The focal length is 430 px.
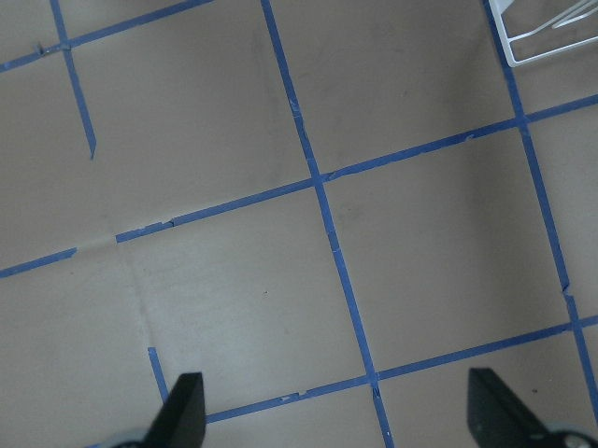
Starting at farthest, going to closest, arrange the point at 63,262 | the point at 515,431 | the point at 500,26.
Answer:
the point at 63,262 > the point at 500,26 > the point at 515,431

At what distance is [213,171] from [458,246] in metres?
0.296

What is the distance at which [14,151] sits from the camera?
51.8cm

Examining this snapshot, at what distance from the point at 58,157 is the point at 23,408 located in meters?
0.312

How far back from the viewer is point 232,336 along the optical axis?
20.26 inches

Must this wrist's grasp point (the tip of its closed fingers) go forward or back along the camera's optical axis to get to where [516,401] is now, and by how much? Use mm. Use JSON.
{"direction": "back", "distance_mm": 39}

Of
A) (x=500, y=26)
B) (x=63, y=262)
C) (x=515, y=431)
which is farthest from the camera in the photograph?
(x=63, y=262)

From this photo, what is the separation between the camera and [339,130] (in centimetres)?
49.7

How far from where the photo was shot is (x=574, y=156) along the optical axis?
0.484 meters

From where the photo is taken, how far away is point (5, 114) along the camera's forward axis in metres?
0.517

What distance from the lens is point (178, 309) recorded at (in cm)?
51.5

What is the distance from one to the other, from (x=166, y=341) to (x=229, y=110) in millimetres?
283

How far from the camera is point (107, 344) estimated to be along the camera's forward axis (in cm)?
52.2

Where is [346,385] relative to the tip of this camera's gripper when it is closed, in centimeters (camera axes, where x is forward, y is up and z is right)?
(35.0, -13.0, 4.2)

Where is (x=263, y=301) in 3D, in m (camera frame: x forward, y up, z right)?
(0.511, -0.090, -0.044)

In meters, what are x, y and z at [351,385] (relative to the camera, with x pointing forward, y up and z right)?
(0.510, -0.189, 0.060)

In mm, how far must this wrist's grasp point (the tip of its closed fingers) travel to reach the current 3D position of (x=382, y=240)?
352

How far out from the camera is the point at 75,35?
507 mm

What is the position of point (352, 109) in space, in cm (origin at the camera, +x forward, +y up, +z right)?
(49.5, 13.2, 6.0)

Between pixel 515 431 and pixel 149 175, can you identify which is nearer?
pixel 515 431

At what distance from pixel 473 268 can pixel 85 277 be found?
0.457 meters

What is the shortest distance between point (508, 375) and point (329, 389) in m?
0.208

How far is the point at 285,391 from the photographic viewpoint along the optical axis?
0.515 metres

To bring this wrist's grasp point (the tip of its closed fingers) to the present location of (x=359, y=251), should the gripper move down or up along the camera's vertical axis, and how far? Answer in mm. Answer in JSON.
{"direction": "up", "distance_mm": 27}

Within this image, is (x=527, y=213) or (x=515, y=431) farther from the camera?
(x=527, y=213)

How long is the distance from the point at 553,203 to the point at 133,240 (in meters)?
0.487

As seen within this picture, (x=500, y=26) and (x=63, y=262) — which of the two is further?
(x=63, y=262)
